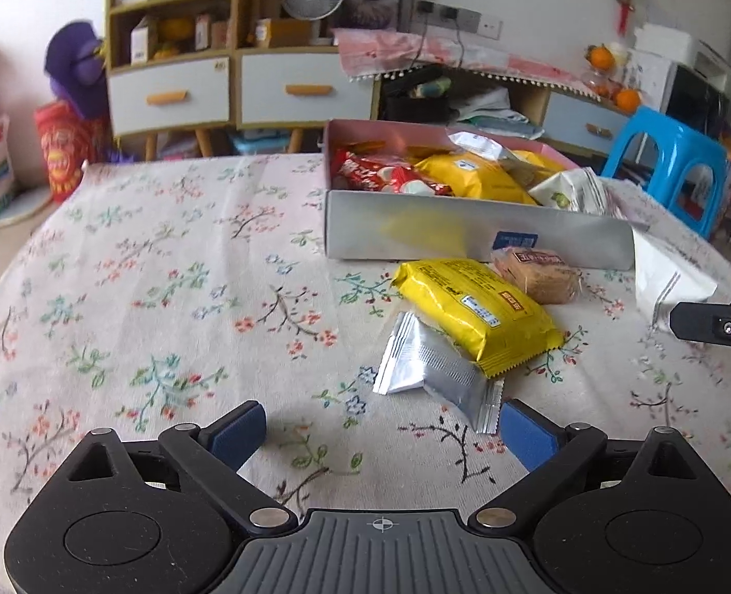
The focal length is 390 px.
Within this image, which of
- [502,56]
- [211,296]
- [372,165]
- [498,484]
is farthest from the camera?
[502,56]

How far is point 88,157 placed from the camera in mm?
965

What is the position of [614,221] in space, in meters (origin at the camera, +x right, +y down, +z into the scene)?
(0.180, -0.057, 0.236)

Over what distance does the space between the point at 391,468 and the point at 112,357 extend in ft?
0.49

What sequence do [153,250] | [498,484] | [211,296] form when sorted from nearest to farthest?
[498,484] → [211,296] → [153,250]

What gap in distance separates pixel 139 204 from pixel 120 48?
36.42 inches

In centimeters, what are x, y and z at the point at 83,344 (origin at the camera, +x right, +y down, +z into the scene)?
(-15.8, 2.5, 17.3)

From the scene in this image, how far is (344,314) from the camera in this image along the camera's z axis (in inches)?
8.25

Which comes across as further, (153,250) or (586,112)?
(586,112)

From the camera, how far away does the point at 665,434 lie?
0.243 ft

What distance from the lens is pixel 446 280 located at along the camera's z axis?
0.20 m

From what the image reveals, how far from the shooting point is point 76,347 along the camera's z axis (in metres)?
0.17

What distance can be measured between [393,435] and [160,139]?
3.953ft

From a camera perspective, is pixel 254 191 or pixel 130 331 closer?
pixel 130 331

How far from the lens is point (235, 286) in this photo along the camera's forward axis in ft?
0.72

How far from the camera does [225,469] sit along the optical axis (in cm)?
7.5

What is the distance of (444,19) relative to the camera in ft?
3.40

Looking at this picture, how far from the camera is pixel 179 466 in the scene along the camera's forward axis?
0.243ft

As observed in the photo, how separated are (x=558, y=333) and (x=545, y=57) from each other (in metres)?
1.44

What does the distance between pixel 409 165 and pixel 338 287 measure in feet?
0.47

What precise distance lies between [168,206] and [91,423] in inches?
8.47

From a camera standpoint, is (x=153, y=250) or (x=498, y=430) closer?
(x=498, y=430)

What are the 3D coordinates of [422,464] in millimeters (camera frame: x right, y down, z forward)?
(22, 66, 142)
